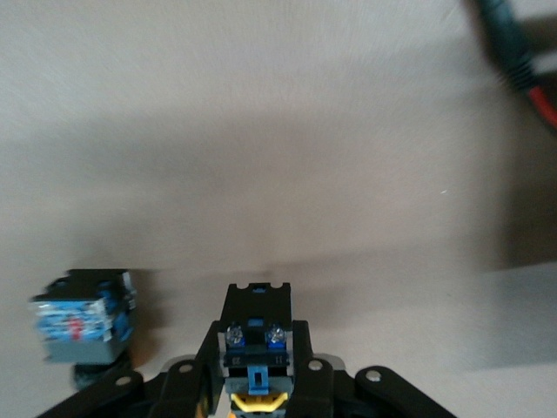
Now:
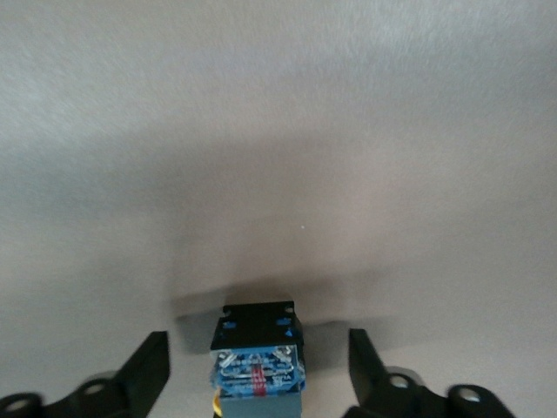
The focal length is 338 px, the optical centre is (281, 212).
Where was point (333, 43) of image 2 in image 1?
[123, 56]
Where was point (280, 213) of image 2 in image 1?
[101, 193]
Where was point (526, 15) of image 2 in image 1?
[278, 42]
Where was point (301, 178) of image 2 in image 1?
[113, 165]
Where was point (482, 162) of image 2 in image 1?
[262, 161]
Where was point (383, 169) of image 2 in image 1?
[179, 162]
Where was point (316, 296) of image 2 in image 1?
[141, 264]
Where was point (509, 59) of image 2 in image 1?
[271, 77]
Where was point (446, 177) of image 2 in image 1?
[233, 171]
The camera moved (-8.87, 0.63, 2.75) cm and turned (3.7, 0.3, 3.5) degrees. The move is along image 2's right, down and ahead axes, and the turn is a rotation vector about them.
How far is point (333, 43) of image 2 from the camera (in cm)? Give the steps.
Same point in image 1: (123, 56)
Lens distortion: small
Without the rotation = (123, 56) rotated by (-3.7, -0.3, -3.5) degrees = (117, 91)
Disparity in x = 117 - 333 = -216 px
Pixels from centre = 117 - 281 = -164 px
Depth = (focal length × move right - pixels from centre × move ahead) / disparity = (338 × (-8.87) - (-164) × 2.75) / (-216) = (-2998.06 - (-451)) / (-216) = -2547.06 / (-216) = 11.8 cm
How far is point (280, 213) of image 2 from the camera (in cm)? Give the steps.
Same point in image 1: (101, 193)
Lens distortion: small
Without the rotation = (101, 193) rotated by (-3.7, -0.3, -3.5) degrees = (99, 226)
Disparity in x = 99 - 280 = -181 px
Pixels from centre = 99 - 281 = -182 px
Depth = (focal length × move right - pixels from centre × move ahead) / disparity = (338 × (-8.87) - (-182) × 2.75) / (-181) = (-2998.06 - (-500.5)) / (-181) = -2497.56 / (-181) = 13.8 cm
